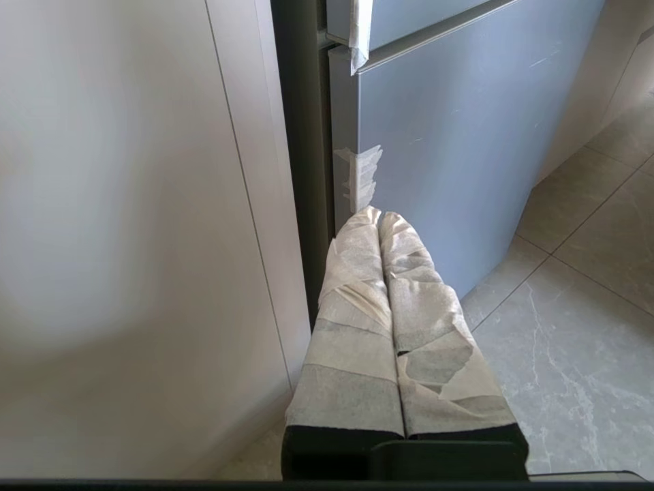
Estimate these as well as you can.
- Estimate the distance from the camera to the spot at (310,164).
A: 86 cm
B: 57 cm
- B
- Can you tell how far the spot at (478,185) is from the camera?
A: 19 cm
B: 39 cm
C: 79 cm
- C
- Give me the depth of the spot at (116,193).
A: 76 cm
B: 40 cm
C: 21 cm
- B
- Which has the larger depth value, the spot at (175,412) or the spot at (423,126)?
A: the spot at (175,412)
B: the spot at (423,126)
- A
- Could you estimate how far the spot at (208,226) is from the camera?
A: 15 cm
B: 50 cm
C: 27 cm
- B
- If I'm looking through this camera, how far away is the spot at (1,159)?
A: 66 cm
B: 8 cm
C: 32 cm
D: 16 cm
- C
